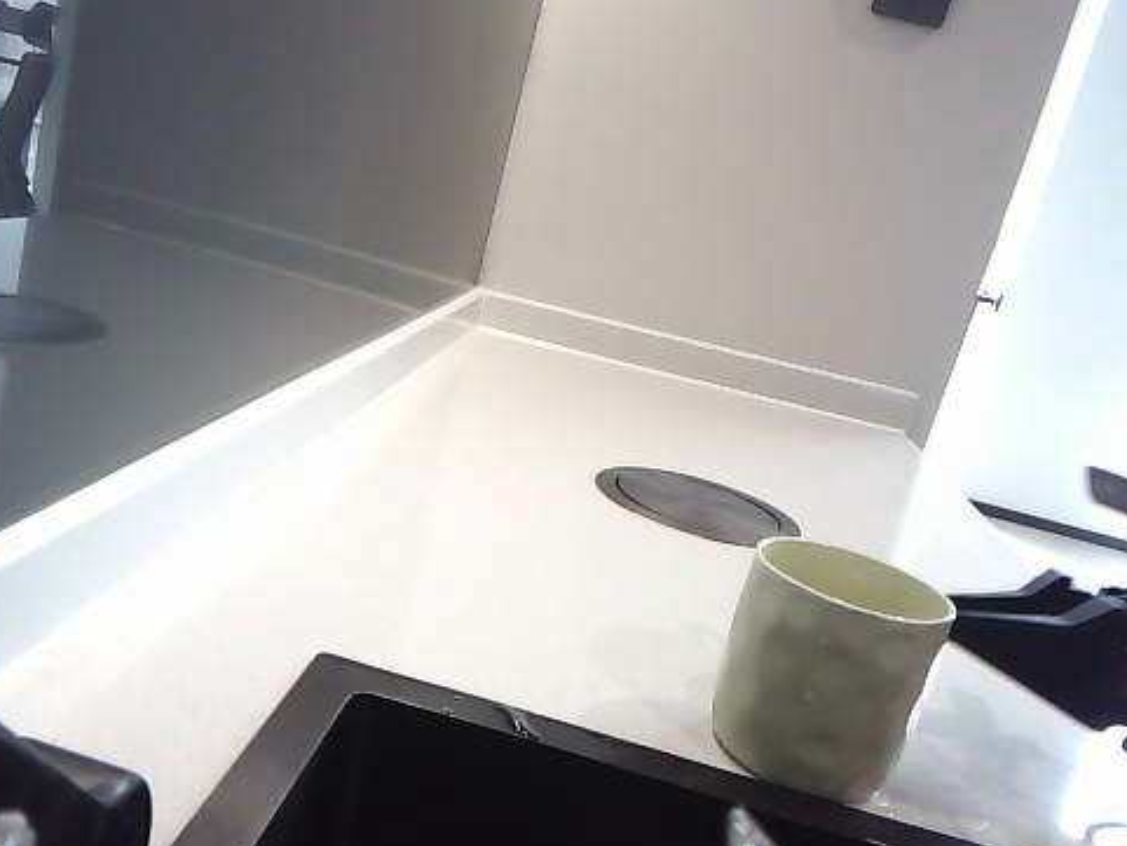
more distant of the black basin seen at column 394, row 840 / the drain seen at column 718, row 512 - The drain.
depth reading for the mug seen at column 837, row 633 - 0.45m.
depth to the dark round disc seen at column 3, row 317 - 0.42m.
